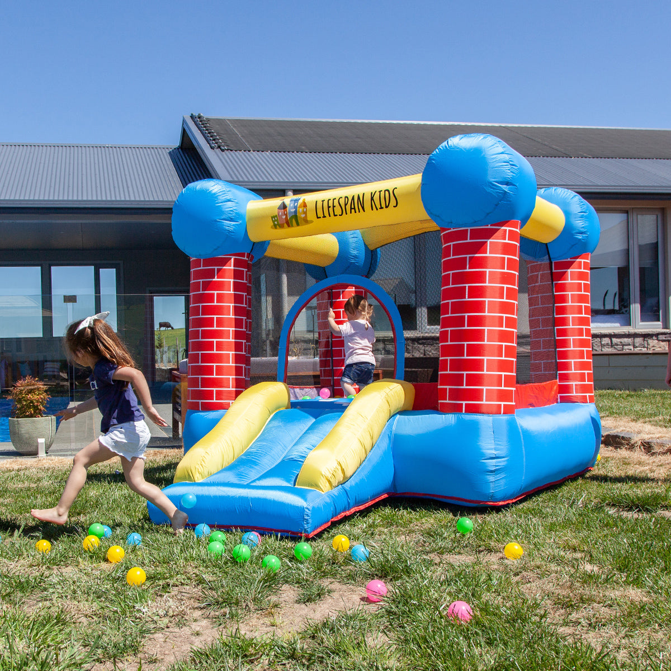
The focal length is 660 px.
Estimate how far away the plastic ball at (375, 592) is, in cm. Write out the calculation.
Edge pixels: (376, 579), (376, 602)
Actual span ≈ 10.5 cm
Span in the image = 602 − 579 = 23 px
Depth = focal length × actual span / span in the image = 660 × 10.5 / 23 = 301.3 cm
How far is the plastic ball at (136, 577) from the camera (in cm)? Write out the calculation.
Edge pixels: (126, 576), (146, 576)
Actual span ≈ 9.5 cm
Span in the image = 146 − 126 = 20 px
Depth = focal length × actual span / span in the image = 660 × 9.5 / 20 = 313.5 cm
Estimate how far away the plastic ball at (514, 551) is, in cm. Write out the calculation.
Edge pixels: (503, 551), (523, 551)
Actual span ≈ 10.8 cm
Span in the image = 523 − 503 = 20 px
Depth = focal length × actual span / span in the image = 660 × 10.8 / 20 = 356.4 cm
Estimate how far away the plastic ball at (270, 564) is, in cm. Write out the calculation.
Edge pixels: (261, 563), (280, 563)
Actual span ≈ 9.6 cm
Span in the image = 280 − 261 = 19 px
Depth = focal length × actual span / span in the image = 660 × 9.6 / 19 = 333.5 cm
